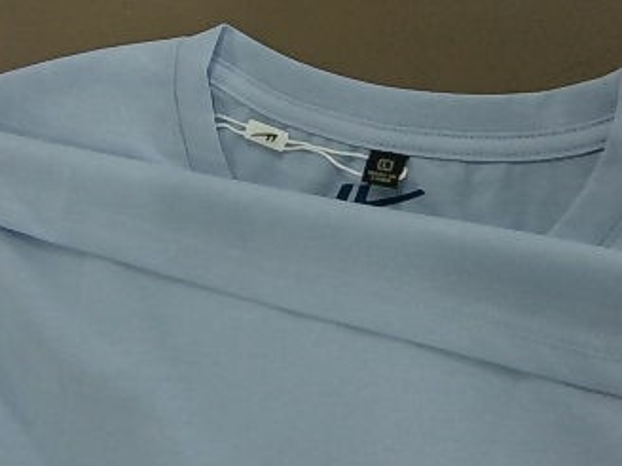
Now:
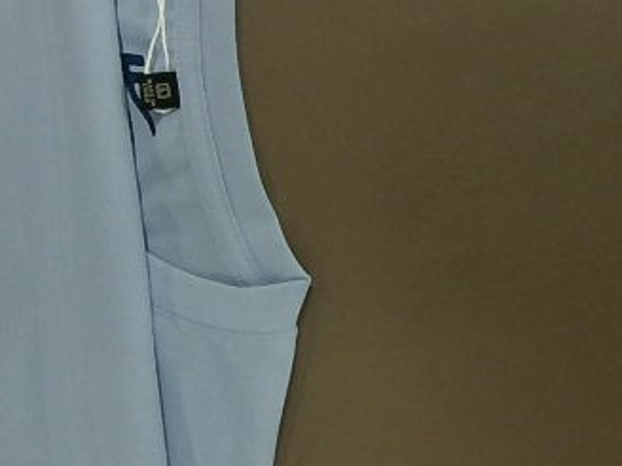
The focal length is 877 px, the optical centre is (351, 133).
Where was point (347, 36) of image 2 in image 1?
[418, 19]
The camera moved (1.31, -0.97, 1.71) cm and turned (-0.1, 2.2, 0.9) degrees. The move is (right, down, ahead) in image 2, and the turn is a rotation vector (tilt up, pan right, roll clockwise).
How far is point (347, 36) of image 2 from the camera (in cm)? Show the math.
Match in image 1: (418, 19)
Lens distortion: small
Corrected for the turn = (418, 19) rotated by (0.1, -2.2, -0.9) degrees = (382, 17)
Disparity in x = 382 - 347 = 35 px
Pixels from centre = 382 - 351 = 31 px
Depth = (focal length · move right - pixels from centre · move ahead) / disparity = (877 · 1.31 - 31 · 1.71) / 35 = (1148.87 - 53.01) / 35 = 1095.86 / 35 = 31.3 cm
